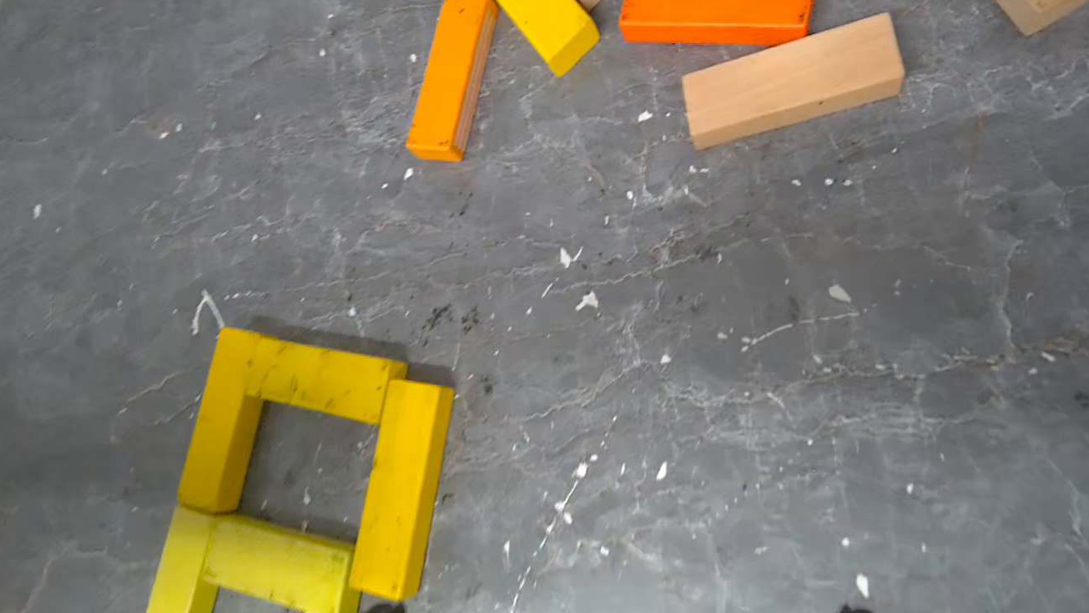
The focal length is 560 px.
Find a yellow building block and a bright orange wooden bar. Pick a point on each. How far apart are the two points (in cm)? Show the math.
Yellow building block: pixel (403, 484), depth: about 25.9 cm
Bright orange wooden bar: pixel (687, 4), depth: about 26.5 cm
Offset across the image: about 24.8 cm
Depth offset = 26.5 - 25.9 = 0.6 cm
Straight-line distance = sqrt(offset across the image^2 + depth offset^2) = sqrt(24.8^2 + 0.6^2) = 24.8 cm
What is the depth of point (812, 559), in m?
0.22
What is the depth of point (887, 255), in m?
0.23
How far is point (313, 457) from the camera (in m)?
0.30
